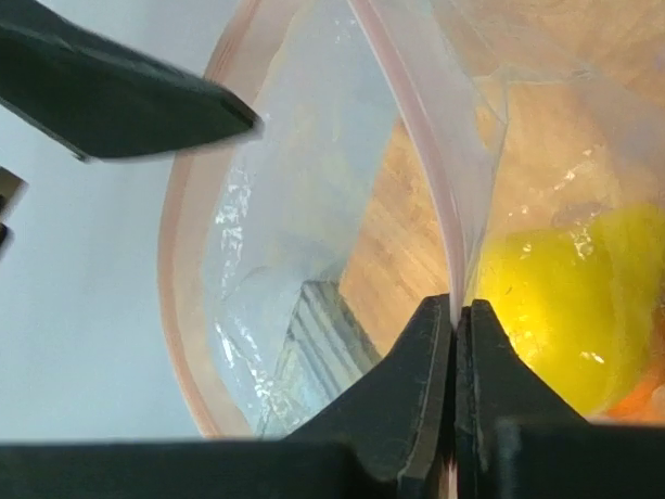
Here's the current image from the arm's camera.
Find the real distance, not the image one, between point <135, 12> and point <63, 357>. (in cm) Just the number. Answer: 36.2
How far is point <430, 303> from me, looking through this camera, in cm? Just the number. Answer: 13.9
How much farther from the viewer is point <376, 271> than point <74, 73>, in cm? Just the number. Answer: 54.3
Is the camera closer to point <135, 12> than to point <486, 330>? Answer: nope
